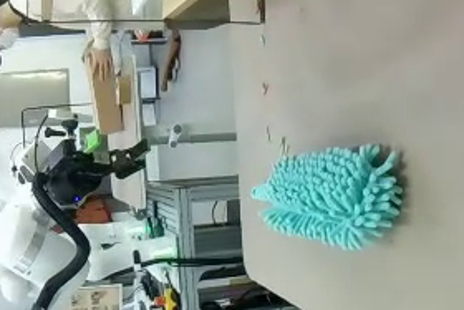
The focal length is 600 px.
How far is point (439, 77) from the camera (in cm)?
51.2
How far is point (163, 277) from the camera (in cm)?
300.4
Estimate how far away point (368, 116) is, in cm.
64.1
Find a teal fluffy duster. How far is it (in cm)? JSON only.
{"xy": [337, 198], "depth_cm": 63.1}
